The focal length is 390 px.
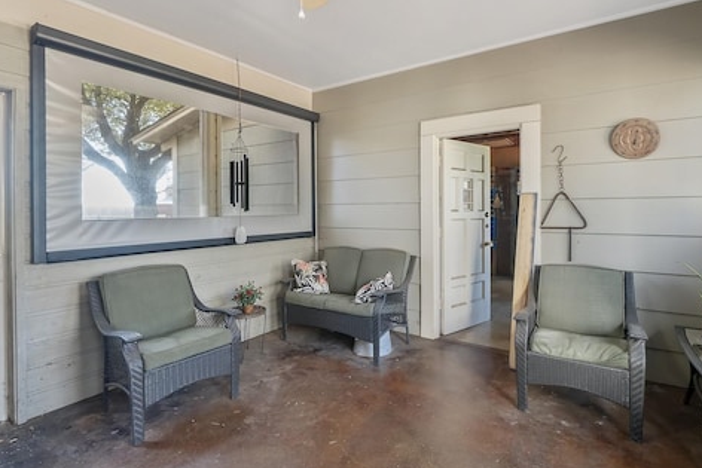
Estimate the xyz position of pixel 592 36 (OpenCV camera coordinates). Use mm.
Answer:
(1861, -1523, 2744)

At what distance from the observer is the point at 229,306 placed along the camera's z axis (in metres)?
3.74

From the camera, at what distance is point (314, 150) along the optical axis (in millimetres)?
4537

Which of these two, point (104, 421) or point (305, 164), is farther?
point (305, 164)

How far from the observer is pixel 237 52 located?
11.6ft

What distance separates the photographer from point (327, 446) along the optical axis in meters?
2.25

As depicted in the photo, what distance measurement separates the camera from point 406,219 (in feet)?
12.9

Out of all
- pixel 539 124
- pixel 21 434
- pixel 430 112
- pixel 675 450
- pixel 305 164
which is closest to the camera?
pixel 675 450

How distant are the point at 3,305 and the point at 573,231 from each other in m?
3.90

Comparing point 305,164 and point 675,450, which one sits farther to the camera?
point 305,164

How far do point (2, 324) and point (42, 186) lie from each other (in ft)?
2.88

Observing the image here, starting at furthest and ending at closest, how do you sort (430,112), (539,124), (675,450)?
(430,112)
(539,124)
(675,450)

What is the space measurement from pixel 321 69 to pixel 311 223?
1.67m

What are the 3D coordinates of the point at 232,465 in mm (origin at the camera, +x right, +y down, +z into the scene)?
(-586, 1171, 2135)

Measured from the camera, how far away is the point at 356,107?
421 cm

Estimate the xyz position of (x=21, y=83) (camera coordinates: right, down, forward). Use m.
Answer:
(-1.98, -0.92, 2.52)

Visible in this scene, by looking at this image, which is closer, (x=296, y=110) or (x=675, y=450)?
(x=675, y=450)

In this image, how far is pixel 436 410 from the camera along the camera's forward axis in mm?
2559

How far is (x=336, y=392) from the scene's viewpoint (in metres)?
2.87

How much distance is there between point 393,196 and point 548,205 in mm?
1517

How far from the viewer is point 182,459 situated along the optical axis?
2212 millimetres

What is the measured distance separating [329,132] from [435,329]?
2430mm

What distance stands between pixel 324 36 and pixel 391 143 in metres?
1.26
